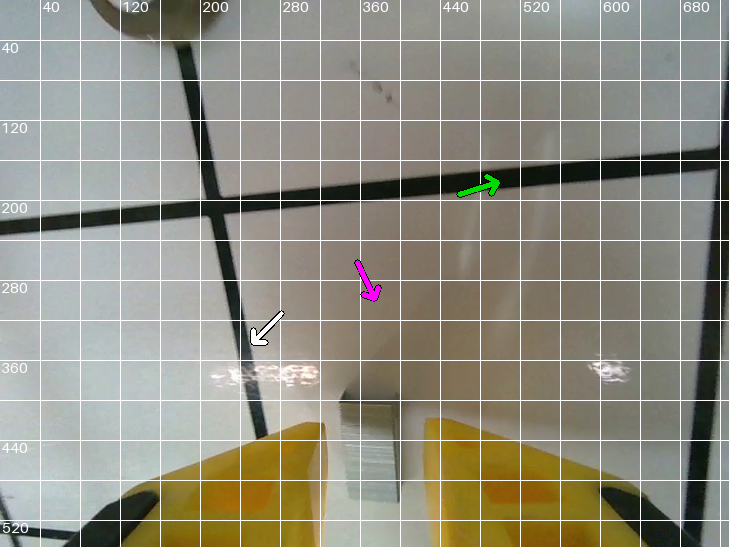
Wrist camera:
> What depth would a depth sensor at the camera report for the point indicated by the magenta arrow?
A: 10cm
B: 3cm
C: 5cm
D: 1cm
A
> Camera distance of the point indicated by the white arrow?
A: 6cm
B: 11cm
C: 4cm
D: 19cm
B
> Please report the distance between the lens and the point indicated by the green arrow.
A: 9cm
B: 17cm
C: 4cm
A
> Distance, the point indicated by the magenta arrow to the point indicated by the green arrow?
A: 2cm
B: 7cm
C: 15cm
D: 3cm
D
